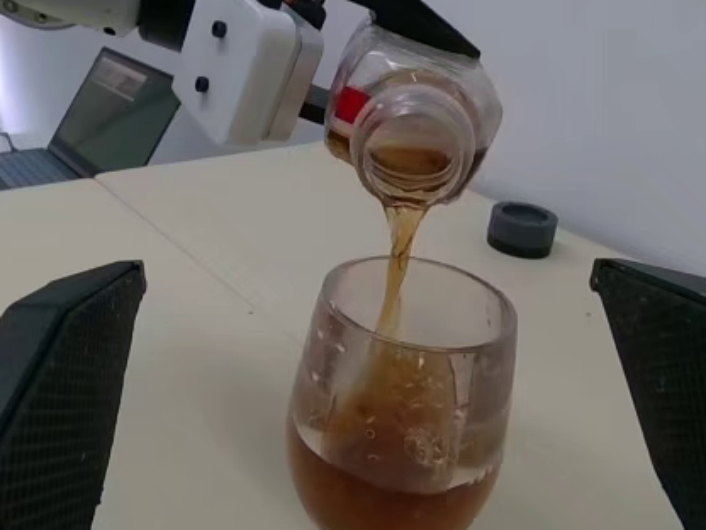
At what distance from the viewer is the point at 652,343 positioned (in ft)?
0.298

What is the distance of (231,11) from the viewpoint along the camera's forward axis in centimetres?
19.7

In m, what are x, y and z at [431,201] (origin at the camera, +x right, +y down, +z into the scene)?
(0.025, -0.021, 0.216)

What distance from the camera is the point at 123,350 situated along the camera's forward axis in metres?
0.092

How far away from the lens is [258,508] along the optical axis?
0.328 m

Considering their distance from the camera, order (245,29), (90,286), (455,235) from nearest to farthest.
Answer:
(90,286)
(245,29)
(455,235)

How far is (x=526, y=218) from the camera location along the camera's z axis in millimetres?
641

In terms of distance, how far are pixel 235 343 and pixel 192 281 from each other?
0.095 metres

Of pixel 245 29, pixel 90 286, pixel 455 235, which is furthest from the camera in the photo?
pixel 455 235

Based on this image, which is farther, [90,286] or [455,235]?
[455,235]

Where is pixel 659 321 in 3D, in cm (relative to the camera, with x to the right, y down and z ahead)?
(3.9, 0.7, 8.9)

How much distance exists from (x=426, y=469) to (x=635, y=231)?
526mm

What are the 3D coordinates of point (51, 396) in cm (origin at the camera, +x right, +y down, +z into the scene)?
(-3.1, 1.3, 6.7)

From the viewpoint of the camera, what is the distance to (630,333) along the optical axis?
9.6cm

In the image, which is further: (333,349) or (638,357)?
(333,349)

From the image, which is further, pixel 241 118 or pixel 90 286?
pixel 241 118

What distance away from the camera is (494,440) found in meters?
0.215

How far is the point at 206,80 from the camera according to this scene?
212 millimetres

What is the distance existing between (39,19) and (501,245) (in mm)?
477

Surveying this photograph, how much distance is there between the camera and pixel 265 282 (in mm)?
532

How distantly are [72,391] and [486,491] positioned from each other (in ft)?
0.569

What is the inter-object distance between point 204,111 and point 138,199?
0.473m

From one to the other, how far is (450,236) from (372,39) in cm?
43.6
